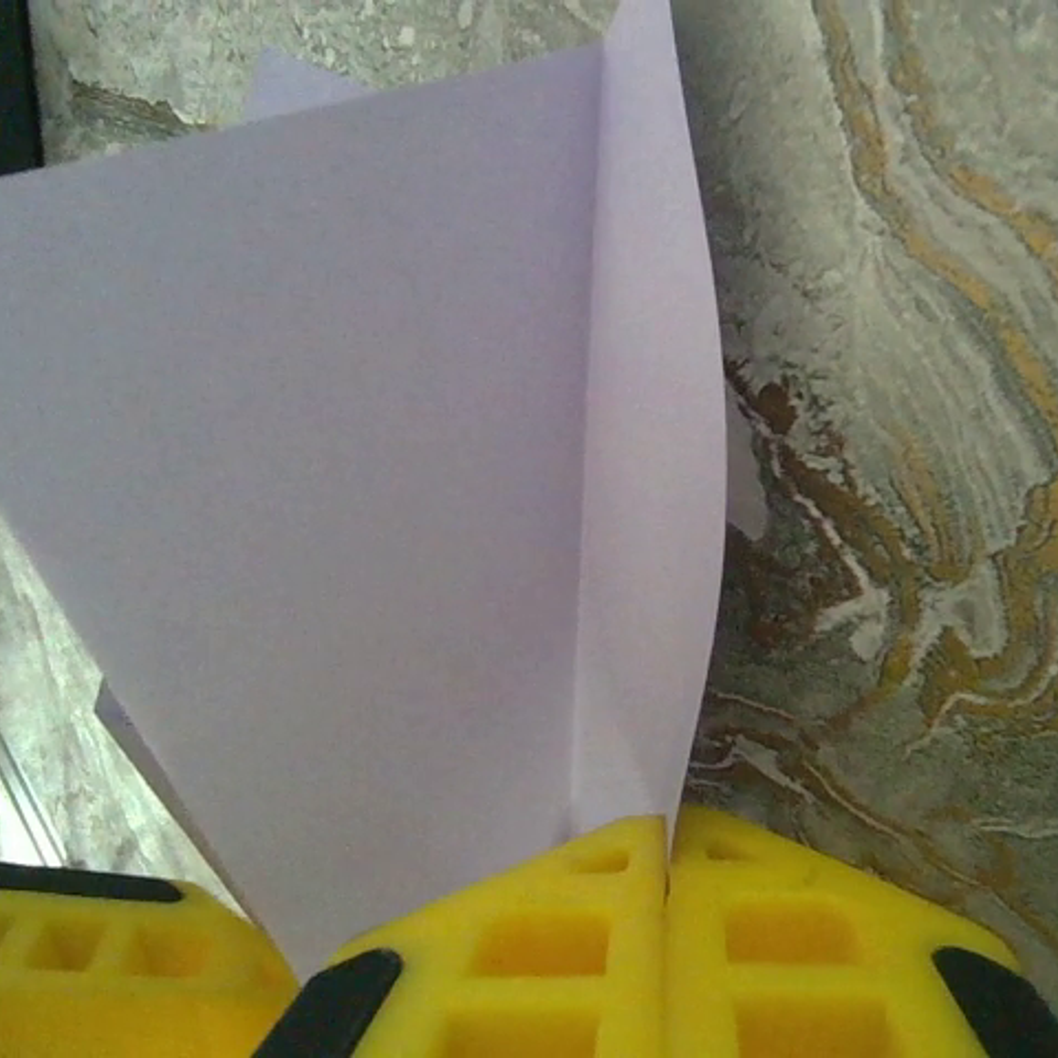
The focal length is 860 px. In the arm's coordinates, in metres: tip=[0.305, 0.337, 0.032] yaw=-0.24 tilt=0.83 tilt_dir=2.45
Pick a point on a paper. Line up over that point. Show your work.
Paper: pixel (347, 486)
Going straight down, the gripper lands at: (747, 814)
Gap right in the picture ≈ -0.029 m
Gap up in the picture ≈ 0.040 m
Picture right, in the arm's axes = (cos(yaw), sin(yaw)) = (cos(-0.24), sin(-0.24)) = (0.971, -0.238)
Picture up, in the arm's axes = (-sin(yaw), cos(yaw)) = (0.238, 0.971)
Move = gap right × picture right + gap up × picture up = -0.029 × (0.971, -0.238) + 0.040 × (0.238, 0.971) = (-0.019, 0.046) m
Goal = tip + move = (0.305, 0.337) + (-0.019, 0.046) = (0.286, 0.383) m
Length of the move = √((-0.019)² + 0.046²) = 0.050 m
Lined up before moving (within 0.02 m)? 0.050 ≥ 0.02, so no
